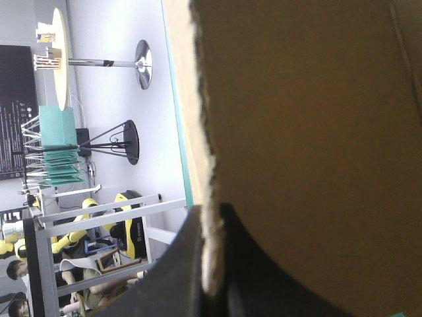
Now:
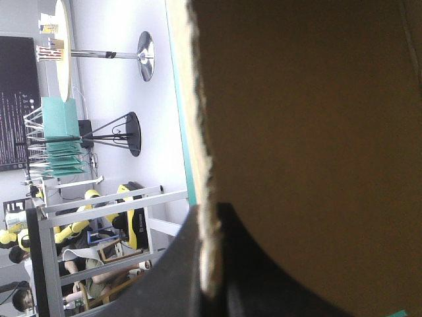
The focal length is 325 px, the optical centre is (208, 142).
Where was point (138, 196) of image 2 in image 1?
[136, 205]
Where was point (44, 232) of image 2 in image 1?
[41, 242]
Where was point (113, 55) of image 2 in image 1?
[110, 63]
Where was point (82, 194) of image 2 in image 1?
[79, 203]
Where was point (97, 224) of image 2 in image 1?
[94, 234]
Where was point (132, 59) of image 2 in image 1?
[130, 67]
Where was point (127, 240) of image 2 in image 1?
[125, 250]
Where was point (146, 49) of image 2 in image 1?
[144, 57]
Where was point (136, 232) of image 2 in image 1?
[134, 242]
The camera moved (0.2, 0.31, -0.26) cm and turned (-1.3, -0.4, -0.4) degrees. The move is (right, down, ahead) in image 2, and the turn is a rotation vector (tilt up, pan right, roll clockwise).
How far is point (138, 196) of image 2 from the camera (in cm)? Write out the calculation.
In image 1: (136, 205)
Lens distortion: small
With the camera's turn undone = (136, 205) rotated by (1.3, 0.4, 0.4) degrees = (138, 197)
Shift in y = 197 - 196 = 1 px, too small to triangulate
Depth: about 346.9 cm
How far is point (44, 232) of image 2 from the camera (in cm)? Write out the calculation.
In image 1: (41, 242)
Lens distortion: small
With the camera's turn undone = (41, 242) rotated by (1.3, 0.4, 0.4) degrees = (44, 232)
Shift in x = 44 - 44 = 0 px, too small to triangulate
Depth: about 178.4 cm
